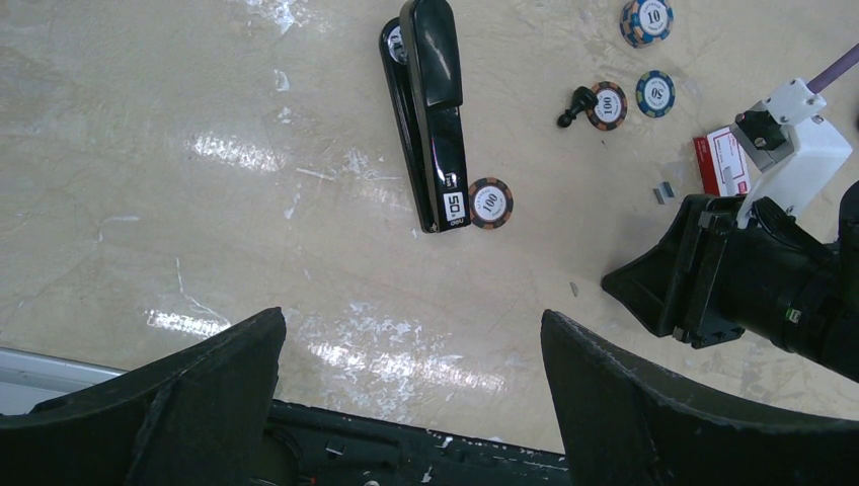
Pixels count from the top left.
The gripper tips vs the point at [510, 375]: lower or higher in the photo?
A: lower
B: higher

B

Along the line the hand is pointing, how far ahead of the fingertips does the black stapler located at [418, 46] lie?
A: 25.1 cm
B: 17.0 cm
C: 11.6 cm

B

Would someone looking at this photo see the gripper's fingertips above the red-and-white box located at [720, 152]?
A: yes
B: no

B

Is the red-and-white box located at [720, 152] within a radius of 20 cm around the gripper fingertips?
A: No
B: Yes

A

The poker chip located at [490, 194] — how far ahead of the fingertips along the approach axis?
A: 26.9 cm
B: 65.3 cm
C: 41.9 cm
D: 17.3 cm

D

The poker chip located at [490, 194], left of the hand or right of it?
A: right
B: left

A

